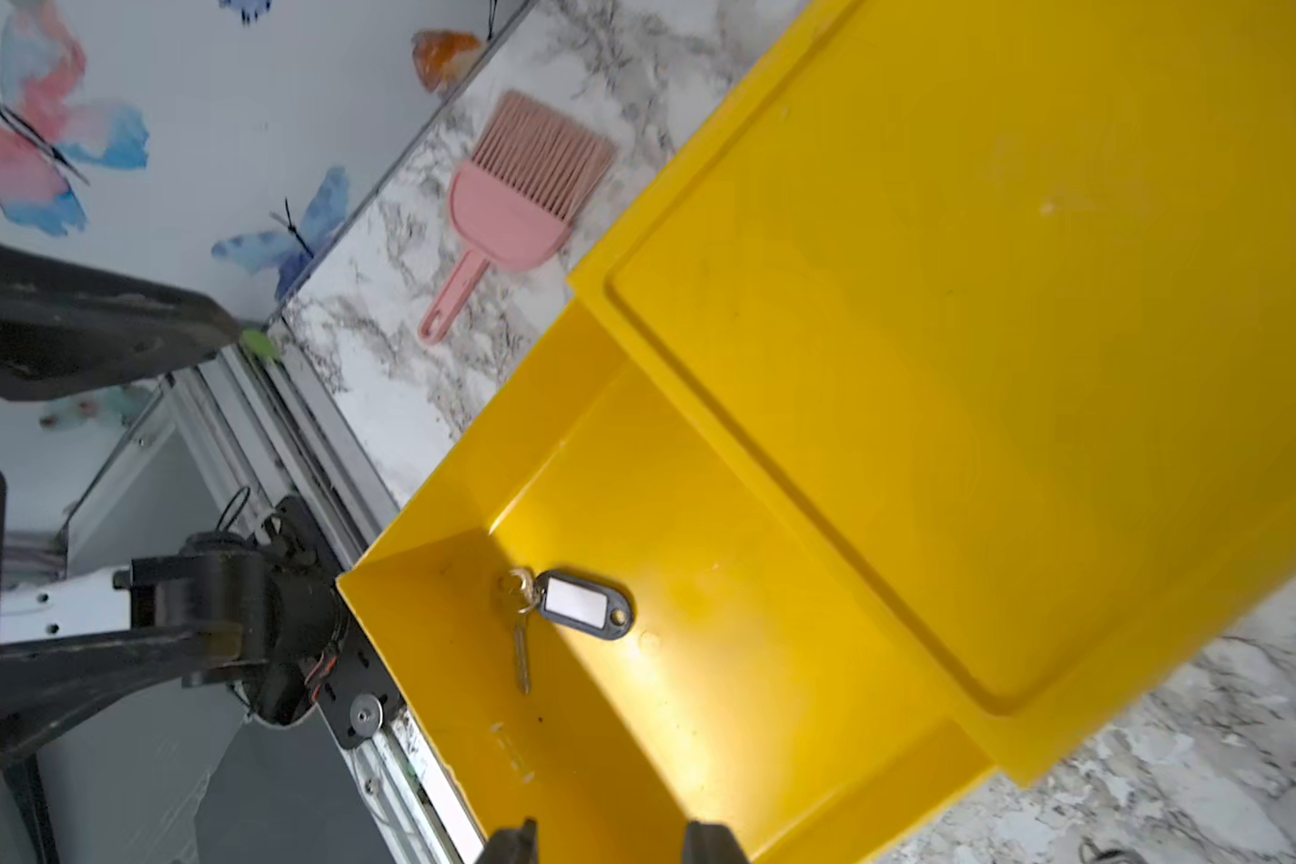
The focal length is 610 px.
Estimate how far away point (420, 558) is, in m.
0.28
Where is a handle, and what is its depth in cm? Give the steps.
Pixel: (440, 316)
Endpoints: (424, 342), (480, 253)
Apparent span = √((480 - 424)² + (342 - 253)²) = 105 px
Physical span ≈ 8.0 cm
Depth = focal length · physical span / apparent span = 610 · 8.0 / 105 = 46.5 cm
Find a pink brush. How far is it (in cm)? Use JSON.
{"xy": [531, 172], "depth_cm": 47.7}
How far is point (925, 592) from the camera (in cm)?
15.9
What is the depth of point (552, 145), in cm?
47.4
